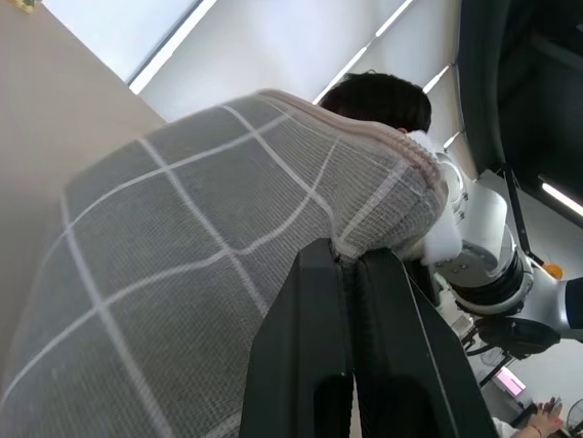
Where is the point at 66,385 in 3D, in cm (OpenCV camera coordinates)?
(-5.6, 4.2, 10.1)

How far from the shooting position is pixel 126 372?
0.319 ft

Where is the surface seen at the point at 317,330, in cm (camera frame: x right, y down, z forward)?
(0.4, 1.8, 6.5)

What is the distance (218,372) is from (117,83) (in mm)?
645

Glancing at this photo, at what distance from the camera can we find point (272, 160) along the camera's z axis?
0.486 feet

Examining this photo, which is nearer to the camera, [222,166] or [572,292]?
[222,166]

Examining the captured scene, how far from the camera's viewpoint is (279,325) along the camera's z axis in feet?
0.225

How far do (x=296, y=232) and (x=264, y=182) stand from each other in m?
0.030

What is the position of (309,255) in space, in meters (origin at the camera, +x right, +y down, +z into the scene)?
(0.004, 0.008, 0.083)

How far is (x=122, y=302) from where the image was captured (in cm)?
11.3

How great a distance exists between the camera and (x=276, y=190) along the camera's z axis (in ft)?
0.447

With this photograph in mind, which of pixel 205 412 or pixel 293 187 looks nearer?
pixel 205 412

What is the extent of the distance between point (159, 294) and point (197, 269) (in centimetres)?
1.2

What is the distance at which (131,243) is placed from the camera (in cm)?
13.2

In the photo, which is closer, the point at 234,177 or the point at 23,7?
the point at 234,177

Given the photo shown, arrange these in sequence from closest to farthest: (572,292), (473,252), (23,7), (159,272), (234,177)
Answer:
(159,272) < (234,177) < (473,252) < (572,292) < (23,7)

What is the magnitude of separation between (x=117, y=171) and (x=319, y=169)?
94mm

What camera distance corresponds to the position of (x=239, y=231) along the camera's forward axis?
129 mm

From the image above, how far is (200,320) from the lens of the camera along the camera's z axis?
10.5 centimetres

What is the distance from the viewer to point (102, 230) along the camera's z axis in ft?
0.469

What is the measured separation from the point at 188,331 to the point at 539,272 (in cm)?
30.9

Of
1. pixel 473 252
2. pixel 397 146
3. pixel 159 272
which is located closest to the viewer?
pixel 397 146

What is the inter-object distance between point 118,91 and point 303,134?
0.534 metres
